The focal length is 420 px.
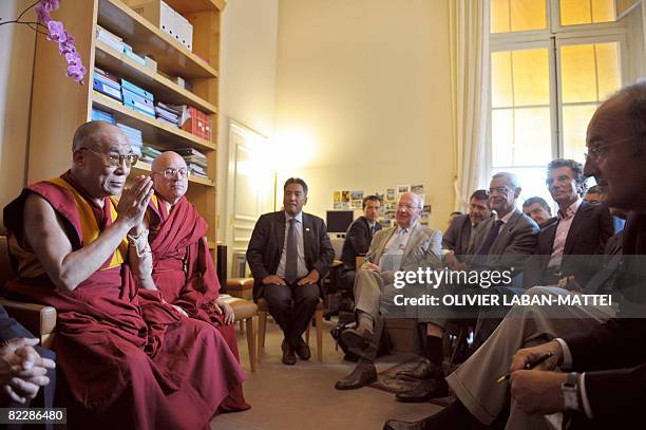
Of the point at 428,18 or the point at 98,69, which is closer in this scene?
the point at 98,69

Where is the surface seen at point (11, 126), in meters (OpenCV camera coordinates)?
(-1.66, -0.47, 2.22)

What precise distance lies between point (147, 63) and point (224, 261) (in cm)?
170

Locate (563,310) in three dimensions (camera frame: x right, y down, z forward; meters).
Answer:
(0.75, 0.30, 1.30)

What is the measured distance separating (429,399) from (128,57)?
108 inches

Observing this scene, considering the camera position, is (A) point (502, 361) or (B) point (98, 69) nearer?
(A) point (502, 361)

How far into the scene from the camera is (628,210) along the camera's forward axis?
1.01m

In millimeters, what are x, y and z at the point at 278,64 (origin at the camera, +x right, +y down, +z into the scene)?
(-616, -2057, 5711)

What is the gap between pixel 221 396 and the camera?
66.4 inches

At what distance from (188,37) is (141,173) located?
1.19 m

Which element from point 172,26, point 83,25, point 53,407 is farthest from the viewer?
point 172,26

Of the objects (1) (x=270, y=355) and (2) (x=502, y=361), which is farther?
(1) (x=270, y=355)

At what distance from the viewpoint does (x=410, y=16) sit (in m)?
5.21

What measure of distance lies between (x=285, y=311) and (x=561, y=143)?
3.77 meters

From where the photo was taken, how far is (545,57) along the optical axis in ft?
16.2

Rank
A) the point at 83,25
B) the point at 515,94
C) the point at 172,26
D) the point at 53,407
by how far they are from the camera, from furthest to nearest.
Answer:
1. the point at 515,94
2. the point at 172,26
3. the point at 83,25
4. the point at 53,407

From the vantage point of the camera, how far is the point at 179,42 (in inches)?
125

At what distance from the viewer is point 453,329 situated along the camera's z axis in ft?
7.95

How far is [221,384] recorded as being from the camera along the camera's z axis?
1.72 meters

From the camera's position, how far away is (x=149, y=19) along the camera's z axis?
3018 mm

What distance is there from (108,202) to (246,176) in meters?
3.17

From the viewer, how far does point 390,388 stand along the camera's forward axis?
2.50m

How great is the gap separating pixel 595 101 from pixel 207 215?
4.45 metres
